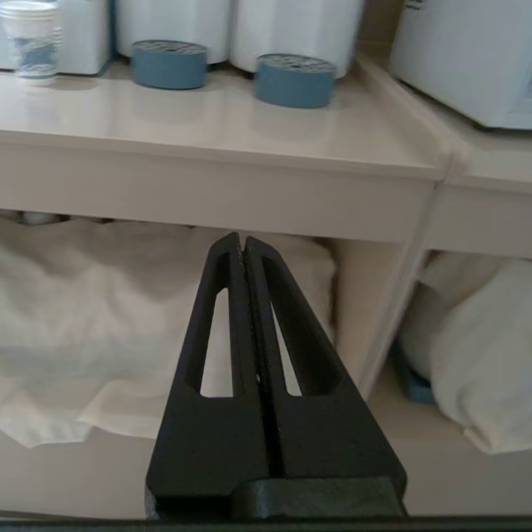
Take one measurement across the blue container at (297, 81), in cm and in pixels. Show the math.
Physical size: about 11.5 cm
Endpoints: (256, 75), (334, 87)
Size in the image = sqrt((334 - 256)^2 + (87 - 75)^2) = 79 px
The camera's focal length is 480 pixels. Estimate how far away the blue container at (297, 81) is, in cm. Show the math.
Distance = focal length * physical size / size in the image = 480 * 11.5 / 79 = 69.9 cm
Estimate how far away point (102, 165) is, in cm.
56.4
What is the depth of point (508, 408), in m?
0.834
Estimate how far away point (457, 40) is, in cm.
70.4
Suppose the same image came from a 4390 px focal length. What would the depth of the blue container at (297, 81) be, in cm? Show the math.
Distance = focal length * physical size / size in the image = 4390 * 11.5 / 79 = 639.1 cm
